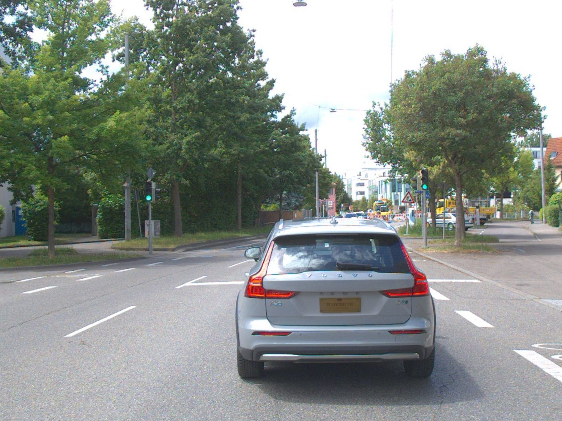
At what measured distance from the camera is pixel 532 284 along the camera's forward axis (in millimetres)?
13784

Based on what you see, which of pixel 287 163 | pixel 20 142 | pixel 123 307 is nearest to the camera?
pixel 123 307

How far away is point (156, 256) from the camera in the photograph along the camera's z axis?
2892 centimetres

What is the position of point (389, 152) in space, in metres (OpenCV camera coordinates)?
(6.58, -3.33, 38.98)

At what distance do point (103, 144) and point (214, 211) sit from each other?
28736 mm

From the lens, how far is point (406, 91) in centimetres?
2441

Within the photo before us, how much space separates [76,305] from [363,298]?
28.7 ft

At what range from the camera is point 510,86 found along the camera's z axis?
22.4m

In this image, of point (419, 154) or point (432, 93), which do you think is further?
point (419, 154)

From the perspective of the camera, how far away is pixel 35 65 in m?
26.0

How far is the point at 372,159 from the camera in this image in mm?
42375

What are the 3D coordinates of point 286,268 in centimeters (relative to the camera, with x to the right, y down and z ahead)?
(5, 47, 539)

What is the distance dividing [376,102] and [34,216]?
22.0m

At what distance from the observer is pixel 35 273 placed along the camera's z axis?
21023 mm

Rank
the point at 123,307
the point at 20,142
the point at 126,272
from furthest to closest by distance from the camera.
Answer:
1. the point at 20,142
2. the point at 126,272
3. the point at 123,307

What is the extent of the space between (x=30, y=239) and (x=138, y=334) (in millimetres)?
32735

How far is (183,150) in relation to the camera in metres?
32.4

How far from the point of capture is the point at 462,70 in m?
22.4

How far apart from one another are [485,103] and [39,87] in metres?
15.6

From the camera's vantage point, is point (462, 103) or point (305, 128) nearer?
point (462, 103)

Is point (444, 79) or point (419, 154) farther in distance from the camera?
point (419, 154)

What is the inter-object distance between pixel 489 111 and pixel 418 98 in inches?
96.8

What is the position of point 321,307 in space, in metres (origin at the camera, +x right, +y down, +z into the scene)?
(0.33, 0.77, 5.31)
